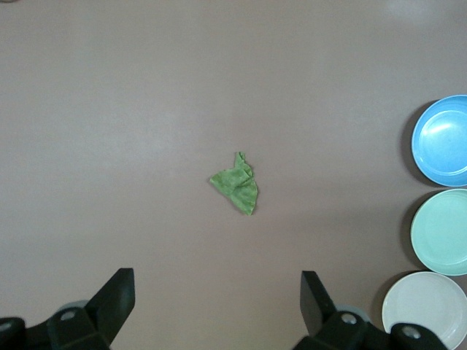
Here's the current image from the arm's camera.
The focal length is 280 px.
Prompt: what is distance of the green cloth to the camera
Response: 63.5 cm

